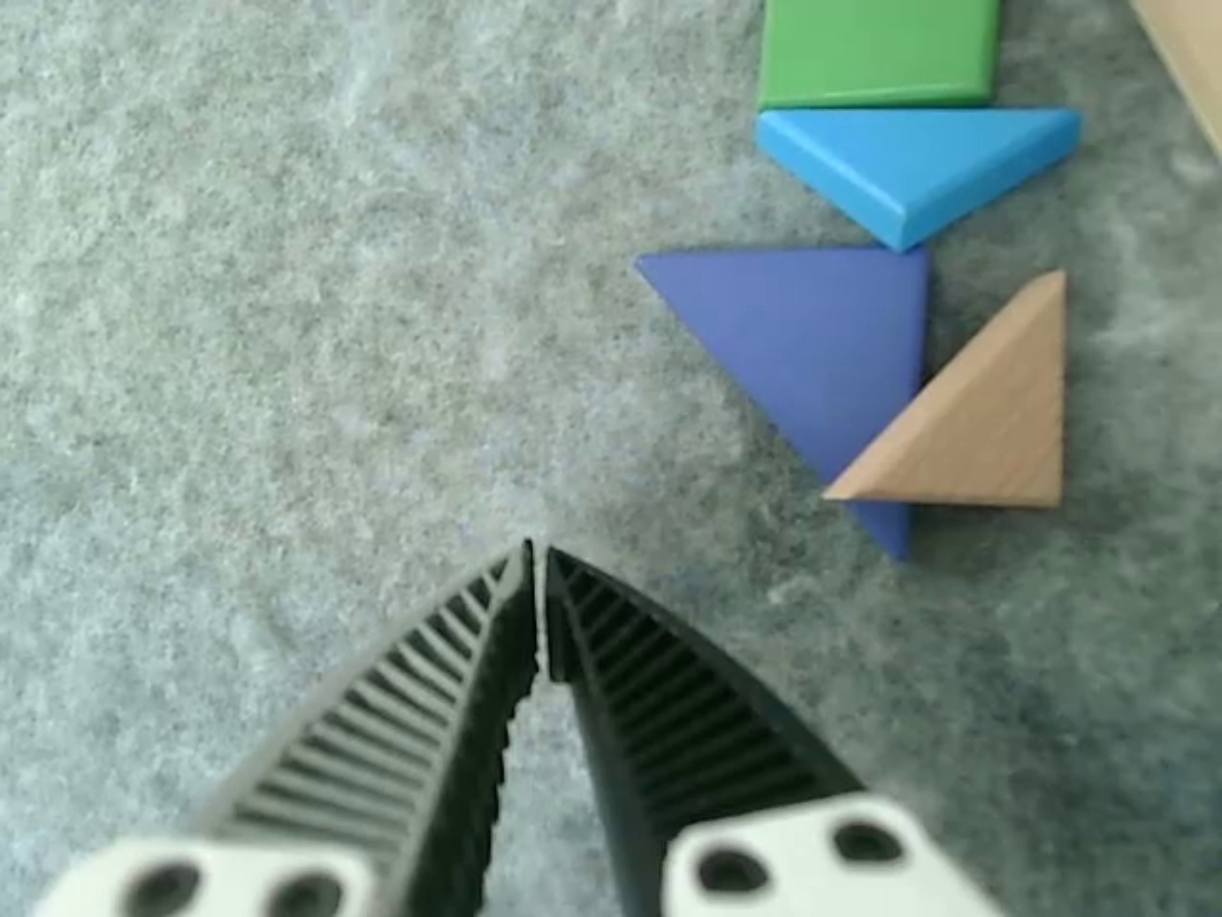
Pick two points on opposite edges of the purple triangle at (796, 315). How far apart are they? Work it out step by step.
Real size ~ 2.7 cm
Edges: (731, 374), (874, 247)
Apparent size = sqrt((874 - 731)**2 + (374 - 247)**2) = 191 px
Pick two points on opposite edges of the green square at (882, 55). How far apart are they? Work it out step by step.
Real size ~ 3.2 cm
Edges: (760, 55), (997, 55)
Apparent size = 997 - 760 = 237 px
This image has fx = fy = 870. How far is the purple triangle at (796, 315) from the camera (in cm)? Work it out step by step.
Depth = focal length * real size / apparent size = 870 * 2.7 / 191 = 12.3 cm
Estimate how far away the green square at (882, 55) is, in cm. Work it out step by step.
Depth = focal length * real size / apparent size = 870 * 3.2 / 237 = 11.7 cm
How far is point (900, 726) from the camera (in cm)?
12.6
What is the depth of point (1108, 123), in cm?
12.5
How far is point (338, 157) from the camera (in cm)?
15.5
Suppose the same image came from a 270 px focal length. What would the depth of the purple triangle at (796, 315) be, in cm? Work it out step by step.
Depth = focal length * real size / apparent size = 270 * 2.7 / 191 = 3.8 cm
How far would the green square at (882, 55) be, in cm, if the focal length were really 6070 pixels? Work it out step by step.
Depth = focal length * real size / apparent size = 6070 * 3.2 / 237 = 82.0 cm
